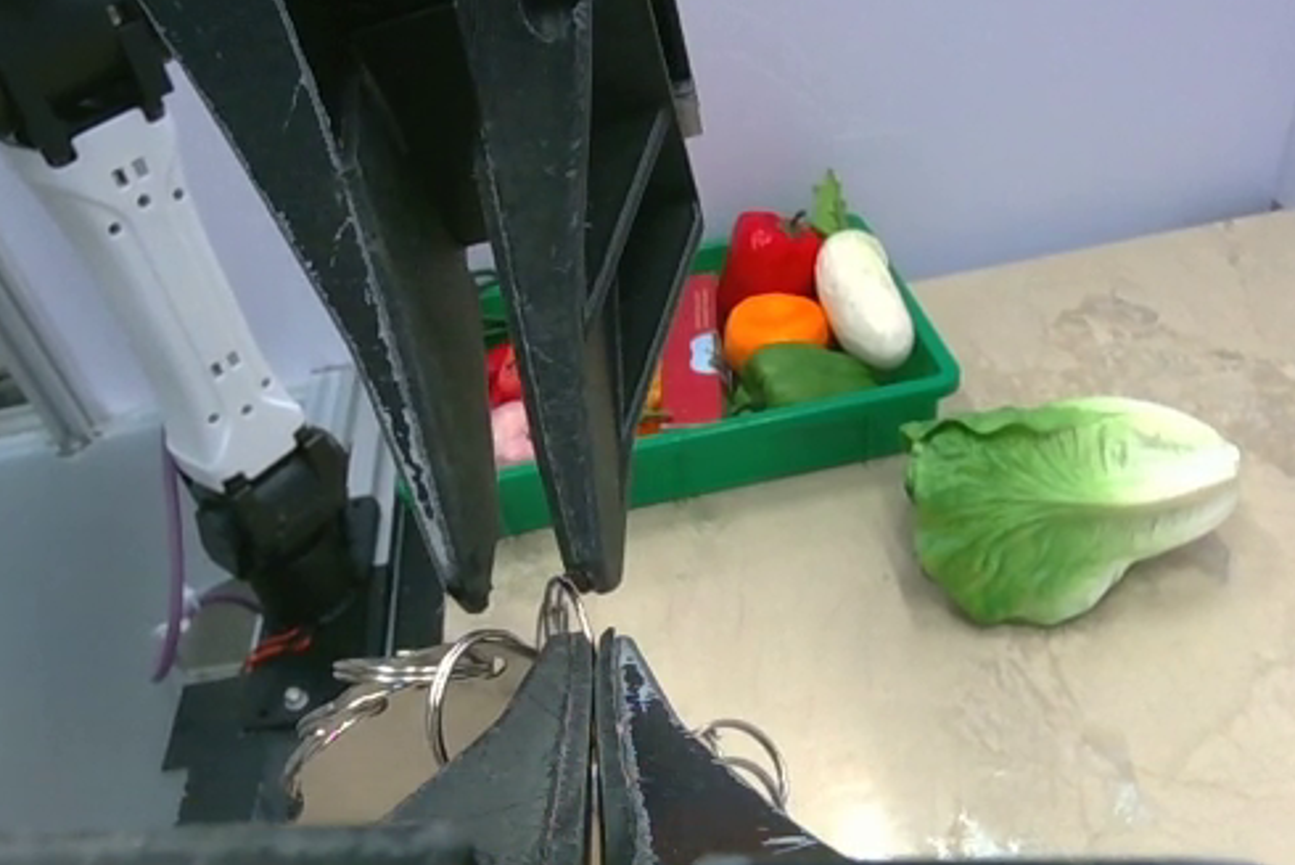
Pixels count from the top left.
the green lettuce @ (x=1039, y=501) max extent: 17 cm.
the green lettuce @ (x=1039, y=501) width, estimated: 11 cm.
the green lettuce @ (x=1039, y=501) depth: 55 cm.
